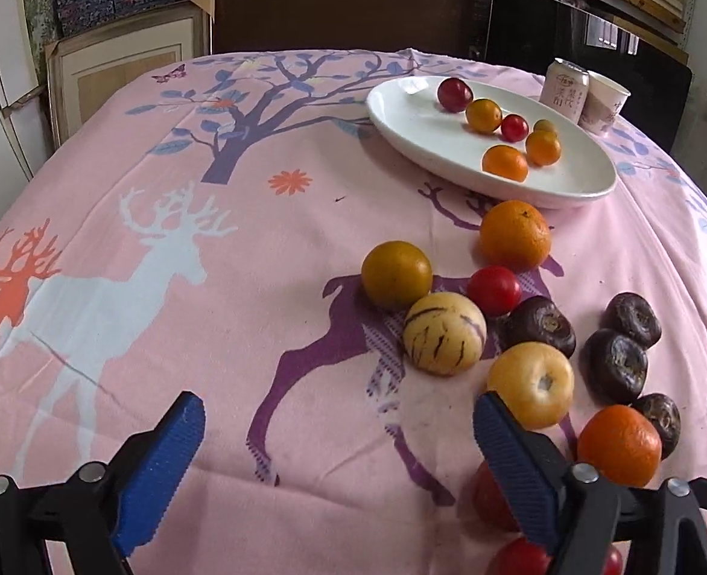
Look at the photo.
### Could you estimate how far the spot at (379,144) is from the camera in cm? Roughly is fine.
32

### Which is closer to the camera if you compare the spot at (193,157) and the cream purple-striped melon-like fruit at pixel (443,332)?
cream purple-striped melon-like fruit at pixel (443,332)

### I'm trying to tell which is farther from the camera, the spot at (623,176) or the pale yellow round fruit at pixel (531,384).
spot at (623,176)

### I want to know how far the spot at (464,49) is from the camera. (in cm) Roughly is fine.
101

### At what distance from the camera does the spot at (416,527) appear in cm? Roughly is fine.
13

